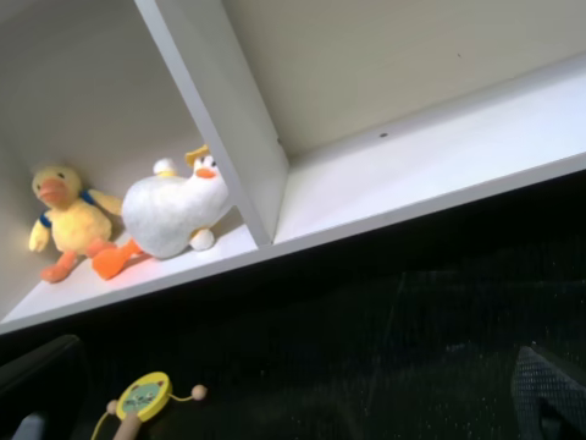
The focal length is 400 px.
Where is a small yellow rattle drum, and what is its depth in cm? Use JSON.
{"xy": [145, 397], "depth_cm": 34.0}
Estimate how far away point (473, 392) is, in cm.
24.8
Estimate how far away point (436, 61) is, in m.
0.419
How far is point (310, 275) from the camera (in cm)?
42.4
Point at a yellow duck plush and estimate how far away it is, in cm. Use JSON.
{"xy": [75, 221], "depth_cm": 44.8}
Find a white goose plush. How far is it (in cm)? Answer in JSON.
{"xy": [175, 205], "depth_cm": 34.4}
